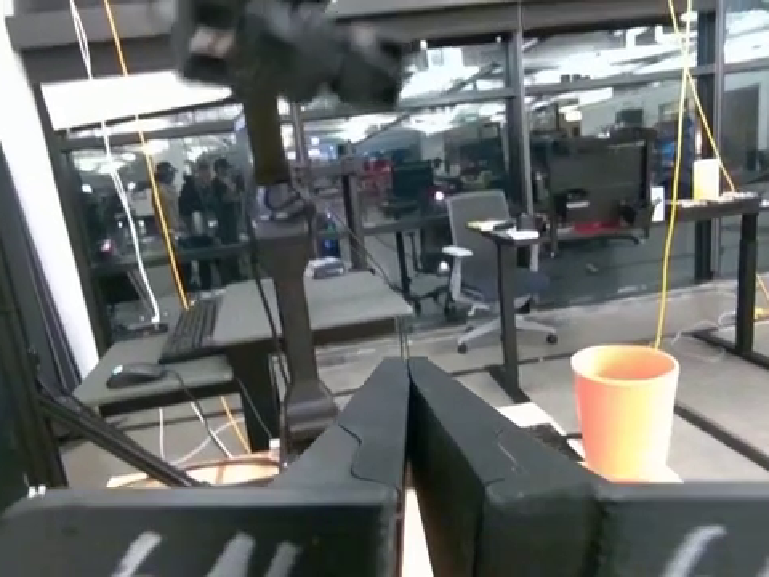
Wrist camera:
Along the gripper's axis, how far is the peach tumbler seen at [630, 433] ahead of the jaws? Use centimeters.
28.5
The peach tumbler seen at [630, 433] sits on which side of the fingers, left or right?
right
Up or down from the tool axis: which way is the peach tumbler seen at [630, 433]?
down
